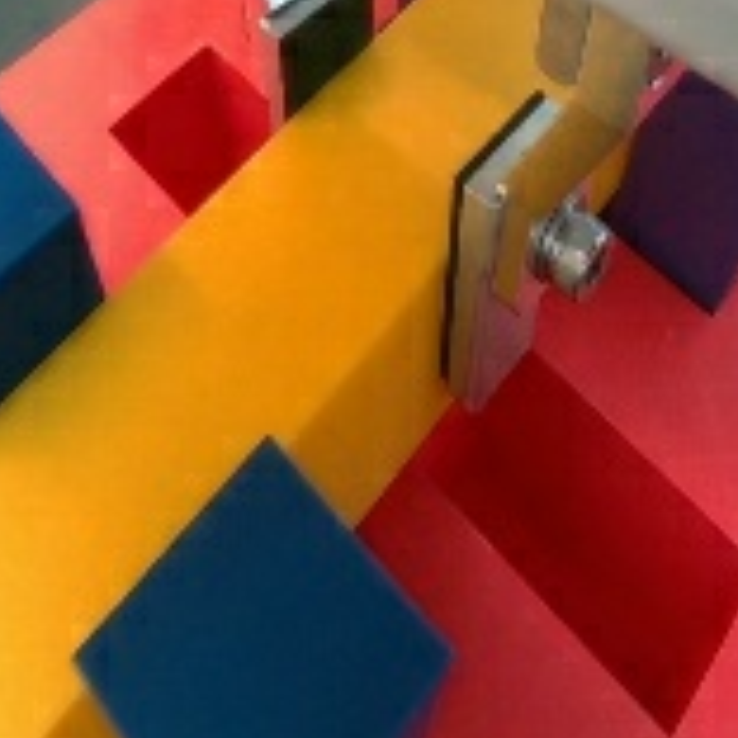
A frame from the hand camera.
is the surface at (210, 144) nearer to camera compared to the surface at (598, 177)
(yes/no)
No

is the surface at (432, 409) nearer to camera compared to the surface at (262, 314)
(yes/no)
No

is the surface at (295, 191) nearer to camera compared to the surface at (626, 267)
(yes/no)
Yes

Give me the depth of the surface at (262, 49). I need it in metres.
0.133 m

